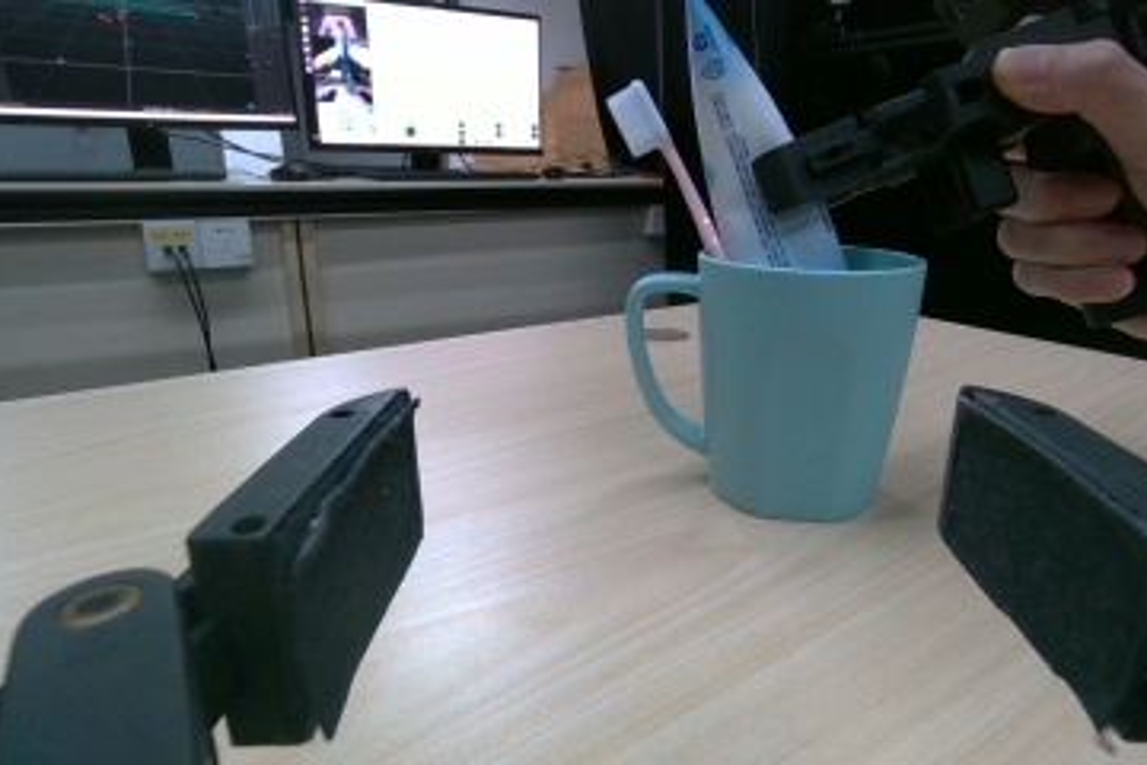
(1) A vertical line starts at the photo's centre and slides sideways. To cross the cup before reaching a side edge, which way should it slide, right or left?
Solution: Right.
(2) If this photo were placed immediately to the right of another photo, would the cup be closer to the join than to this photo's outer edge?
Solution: No.
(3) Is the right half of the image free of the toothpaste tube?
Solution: No.
